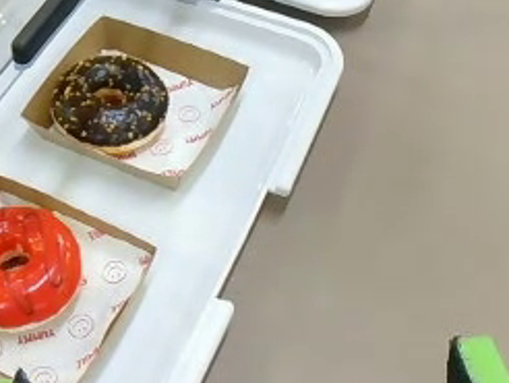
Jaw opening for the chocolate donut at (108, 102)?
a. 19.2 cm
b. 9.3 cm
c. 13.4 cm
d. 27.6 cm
b.
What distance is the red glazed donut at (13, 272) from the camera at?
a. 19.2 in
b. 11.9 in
a.
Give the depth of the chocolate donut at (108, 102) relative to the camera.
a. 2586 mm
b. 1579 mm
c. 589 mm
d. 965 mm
c.
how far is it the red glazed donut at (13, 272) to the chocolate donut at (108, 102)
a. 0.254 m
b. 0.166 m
b.
